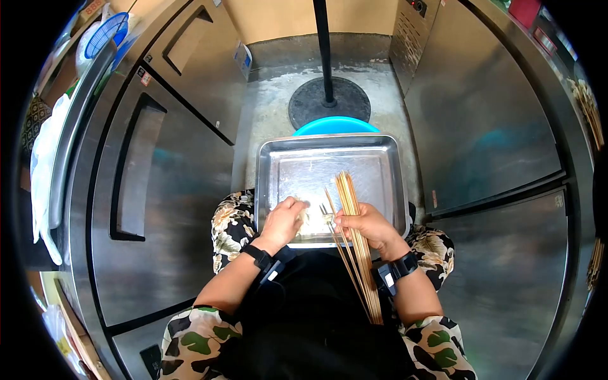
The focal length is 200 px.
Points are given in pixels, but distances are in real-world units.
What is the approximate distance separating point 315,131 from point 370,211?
1.054 ft

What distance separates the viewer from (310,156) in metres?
0.543

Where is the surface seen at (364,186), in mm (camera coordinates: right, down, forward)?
(142, -23, 518)

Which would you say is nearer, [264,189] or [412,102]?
[264,189]

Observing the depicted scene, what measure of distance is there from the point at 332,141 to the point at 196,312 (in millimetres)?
514

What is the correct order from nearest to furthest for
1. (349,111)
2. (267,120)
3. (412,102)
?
(412,102) < (349,111) < (267,120)

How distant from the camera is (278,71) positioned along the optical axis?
3.312 feet

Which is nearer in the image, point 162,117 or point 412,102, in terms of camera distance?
point 162,117

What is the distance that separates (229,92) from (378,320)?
87.9 cm

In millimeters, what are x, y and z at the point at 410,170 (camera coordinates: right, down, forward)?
(477, -119, 851)

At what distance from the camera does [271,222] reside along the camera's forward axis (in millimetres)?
418

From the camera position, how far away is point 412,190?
84.2cm

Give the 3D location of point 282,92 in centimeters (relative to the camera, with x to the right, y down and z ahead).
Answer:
(-17.2, -58.9, 100.9)

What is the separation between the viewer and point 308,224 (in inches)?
20.07

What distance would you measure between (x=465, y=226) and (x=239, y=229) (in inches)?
23.91

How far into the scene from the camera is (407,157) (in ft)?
2.832

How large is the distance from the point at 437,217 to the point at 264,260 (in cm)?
69.0

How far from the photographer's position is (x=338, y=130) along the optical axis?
556mm

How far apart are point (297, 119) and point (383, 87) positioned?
0.575m

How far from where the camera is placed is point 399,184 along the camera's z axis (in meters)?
0.469

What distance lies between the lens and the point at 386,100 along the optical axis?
0.954 metres

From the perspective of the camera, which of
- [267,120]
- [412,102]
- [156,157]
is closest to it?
[156,157]

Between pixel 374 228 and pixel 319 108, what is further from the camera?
pixel 319 108
